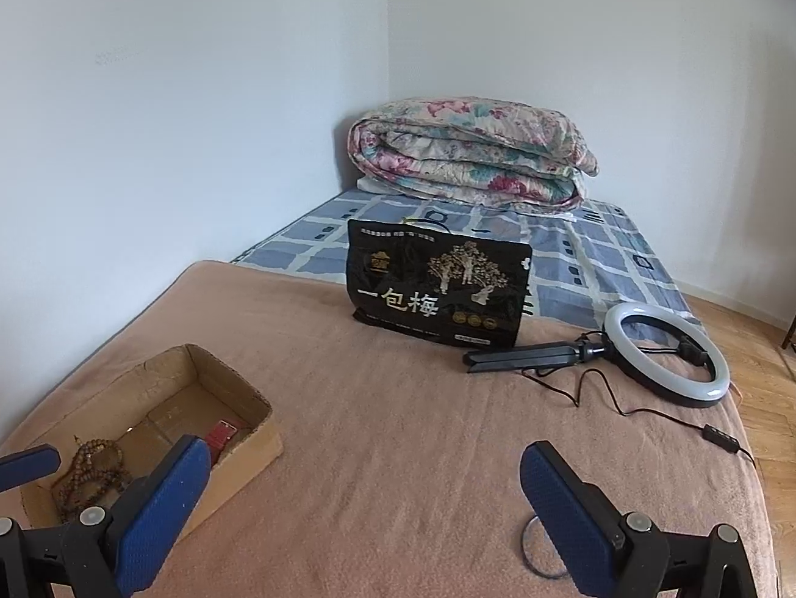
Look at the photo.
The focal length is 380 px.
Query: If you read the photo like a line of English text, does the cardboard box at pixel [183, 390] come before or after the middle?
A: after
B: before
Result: B
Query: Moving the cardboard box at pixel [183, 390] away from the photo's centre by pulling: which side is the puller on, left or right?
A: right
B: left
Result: B
